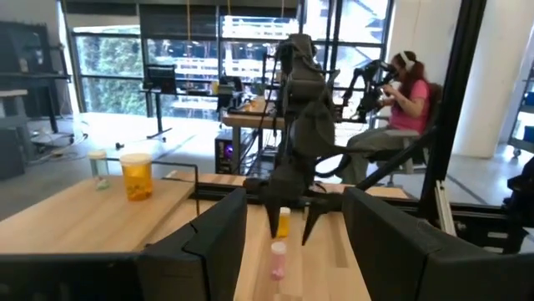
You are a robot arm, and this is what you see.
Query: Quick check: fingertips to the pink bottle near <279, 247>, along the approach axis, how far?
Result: approximately 28.1 cm
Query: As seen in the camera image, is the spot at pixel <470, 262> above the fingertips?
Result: no
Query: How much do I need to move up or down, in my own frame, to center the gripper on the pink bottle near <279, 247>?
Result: down: 25.4 cm
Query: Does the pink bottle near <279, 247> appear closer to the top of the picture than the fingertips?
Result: no
